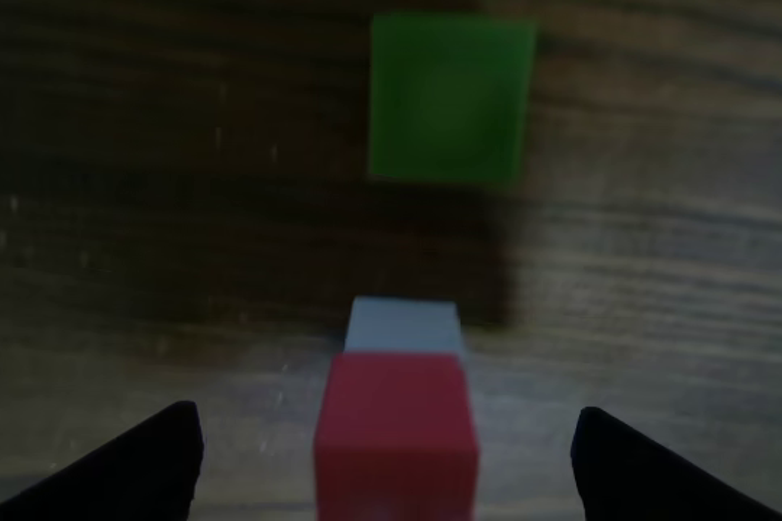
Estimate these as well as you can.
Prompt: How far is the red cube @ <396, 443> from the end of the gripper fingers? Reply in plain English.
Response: I'd put it at 0.027 meters.

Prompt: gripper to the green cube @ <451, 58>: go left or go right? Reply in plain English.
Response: That's right.

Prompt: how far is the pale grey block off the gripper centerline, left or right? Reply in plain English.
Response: That's 0.002 meters to the right.

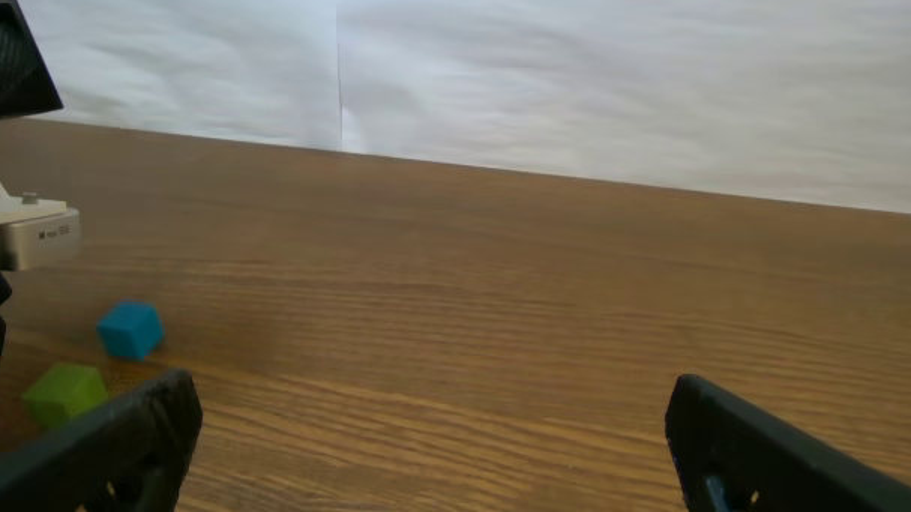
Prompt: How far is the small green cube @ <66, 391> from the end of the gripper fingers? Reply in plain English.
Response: I'd put it at 0.270 meters.

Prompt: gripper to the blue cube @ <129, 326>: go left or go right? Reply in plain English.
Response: That's left.

